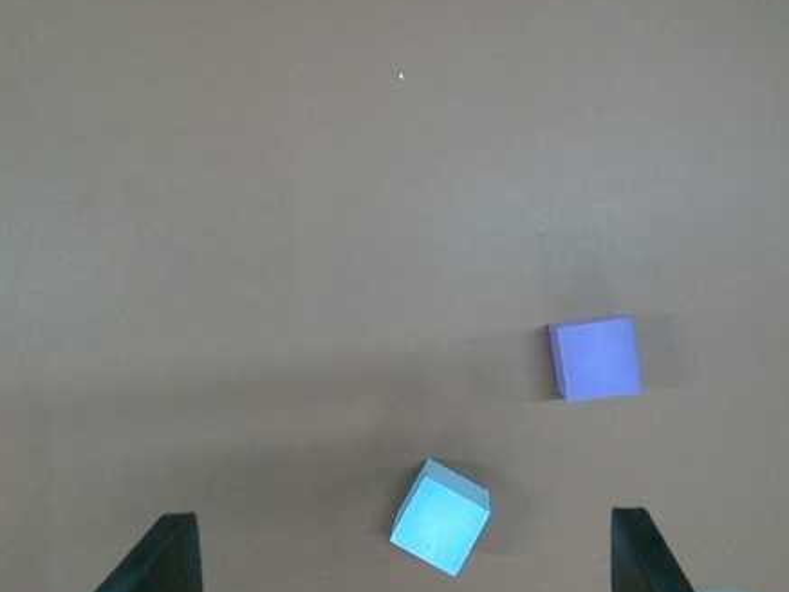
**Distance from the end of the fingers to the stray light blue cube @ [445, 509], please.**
about 408 mm

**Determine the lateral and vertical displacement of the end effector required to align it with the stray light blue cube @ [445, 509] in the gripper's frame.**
right 9 mm, down 175 mm

